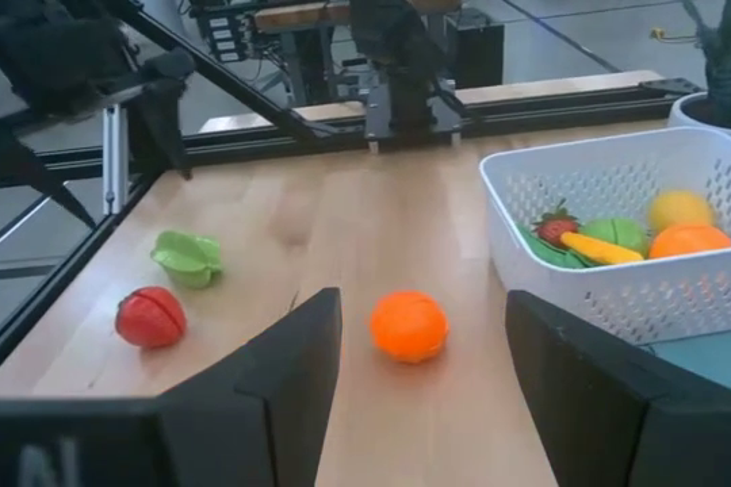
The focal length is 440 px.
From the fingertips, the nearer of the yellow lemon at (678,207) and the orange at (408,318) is the orange.
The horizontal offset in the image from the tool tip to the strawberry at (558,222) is thirteen centimetres right.
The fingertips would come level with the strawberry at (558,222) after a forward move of twenty-five centimetres.
